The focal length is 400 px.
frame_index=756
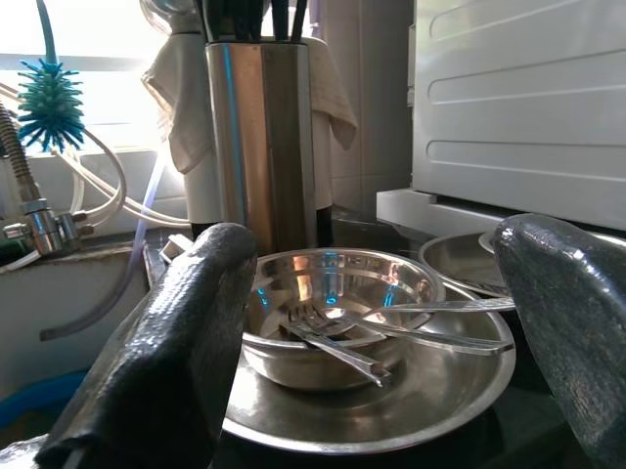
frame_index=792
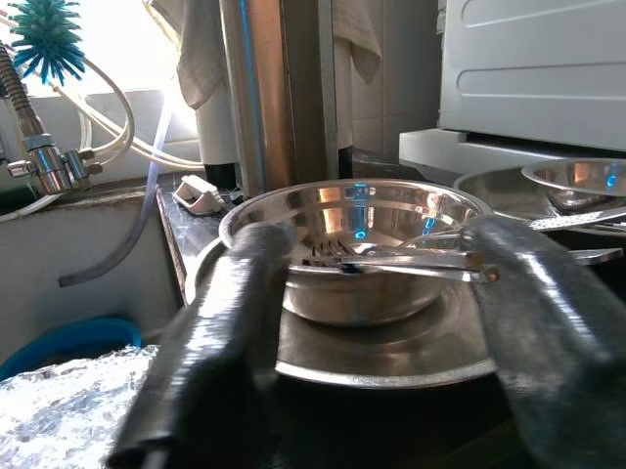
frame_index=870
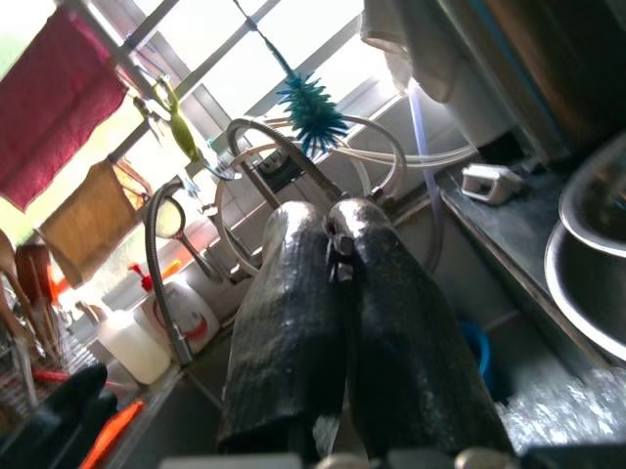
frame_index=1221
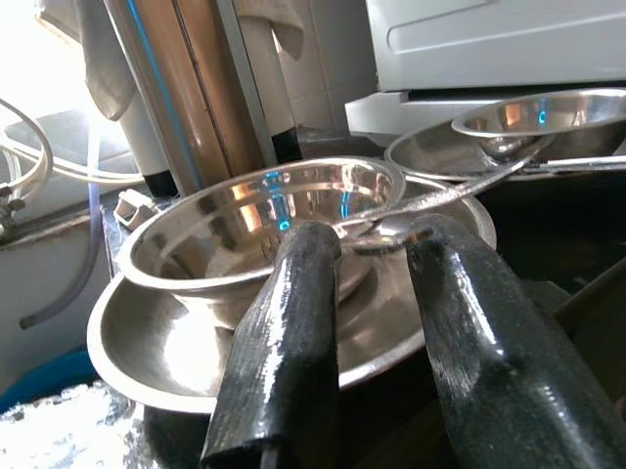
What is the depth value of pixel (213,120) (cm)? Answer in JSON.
{"answer_cm": 36.1}
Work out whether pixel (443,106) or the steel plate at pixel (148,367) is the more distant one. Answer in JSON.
{"answer": "pixel (443,106)"}
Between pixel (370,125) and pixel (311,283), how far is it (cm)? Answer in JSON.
{"answer_cm": 54.9}
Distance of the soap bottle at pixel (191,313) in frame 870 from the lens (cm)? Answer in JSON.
{"answer_cm": 66.3}
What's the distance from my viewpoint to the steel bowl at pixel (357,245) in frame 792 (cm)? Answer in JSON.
{"answer_cm": 24.0}
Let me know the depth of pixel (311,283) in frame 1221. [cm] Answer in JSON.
{"answer_cm": 7.0}
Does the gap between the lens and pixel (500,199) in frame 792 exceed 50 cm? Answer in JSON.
{"answer": false}
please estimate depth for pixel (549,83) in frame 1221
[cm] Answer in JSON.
{"answer_cm": 35.5}
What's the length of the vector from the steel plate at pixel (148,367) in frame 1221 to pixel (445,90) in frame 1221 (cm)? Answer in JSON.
{"answer_cm": 46.3}
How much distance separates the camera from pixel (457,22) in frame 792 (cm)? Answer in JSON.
{"answer_cm": 50.0}
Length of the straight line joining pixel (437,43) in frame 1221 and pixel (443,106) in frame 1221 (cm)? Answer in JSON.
{"answer_cm": 7.0}
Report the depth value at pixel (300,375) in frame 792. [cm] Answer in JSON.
{"answer_cm": 13.4}
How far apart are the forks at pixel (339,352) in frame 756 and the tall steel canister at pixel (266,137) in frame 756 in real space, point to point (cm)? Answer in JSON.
{"answer_cm": 27.1}
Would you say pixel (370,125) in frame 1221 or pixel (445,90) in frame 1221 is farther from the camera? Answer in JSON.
{"answer": "pixel (370,125) in frame 1221"}
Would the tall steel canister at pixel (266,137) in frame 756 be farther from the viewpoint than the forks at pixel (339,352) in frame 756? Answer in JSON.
{"answer": true}
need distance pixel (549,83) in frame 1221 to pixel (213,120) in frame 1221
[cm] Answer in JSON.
{"answer_cm": 30.8}
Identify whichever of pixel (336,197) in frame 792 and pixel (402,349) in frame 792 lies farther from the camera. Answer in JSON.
{"answer": "pixel (336,197) in frame 792"}
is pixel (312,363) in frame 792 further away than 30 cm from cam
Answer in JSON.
{"answer": false}
